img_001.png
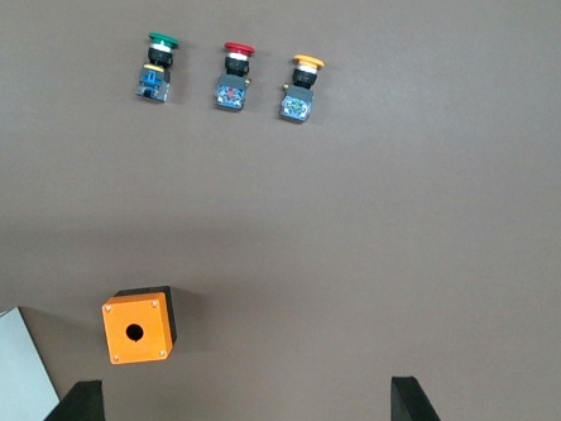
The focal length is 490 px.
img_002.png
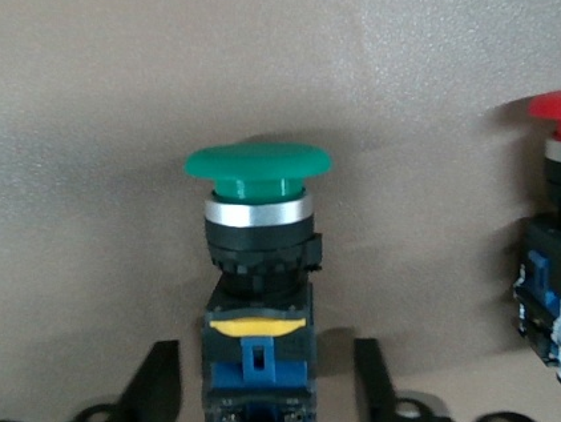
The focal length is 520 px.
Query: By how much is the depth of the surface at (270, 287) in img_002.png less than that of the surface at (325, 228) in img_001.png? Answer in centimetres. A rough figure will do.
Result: 51
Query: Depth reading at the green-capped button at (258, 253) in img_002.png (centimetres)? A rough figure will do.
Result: 13
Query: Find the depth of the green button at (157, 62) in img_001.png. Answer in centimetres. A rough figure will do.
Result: 60
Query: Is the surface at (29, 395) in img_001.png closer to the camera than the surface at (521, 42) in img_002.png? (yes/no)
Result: no
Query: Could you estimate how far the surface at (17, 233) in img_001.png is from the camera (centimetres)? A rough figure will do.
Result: 65
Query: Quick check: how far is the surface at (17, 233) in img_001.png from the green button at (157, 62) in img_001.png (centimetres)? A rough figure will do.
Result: 30
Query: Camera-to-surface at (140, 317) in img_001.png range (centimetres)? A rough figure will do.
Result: 60
